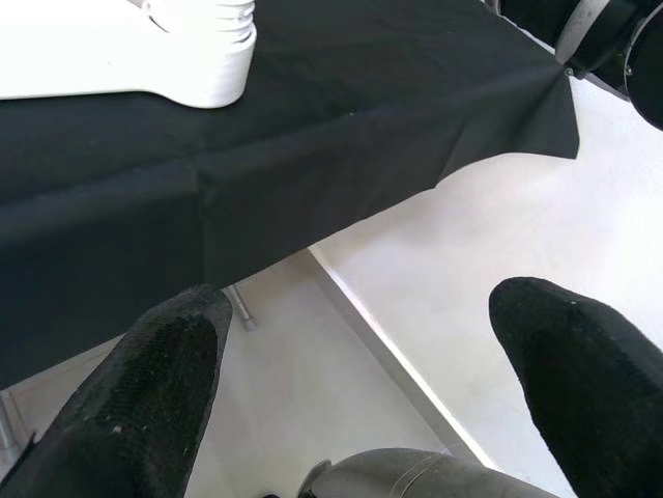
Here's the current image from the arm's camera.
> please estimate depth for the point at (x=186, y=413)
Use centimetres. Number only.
7.2
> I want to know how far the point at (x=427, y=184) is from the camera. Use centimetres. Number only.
47.0
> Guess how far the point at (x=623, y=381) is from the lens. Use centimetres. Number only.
6.3
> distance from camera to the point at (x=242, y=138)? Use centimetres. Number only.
26.4
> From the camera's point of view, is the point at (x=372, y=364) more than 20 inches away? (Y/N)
Y
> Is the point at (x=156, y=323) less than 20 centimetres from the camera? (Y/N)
Y
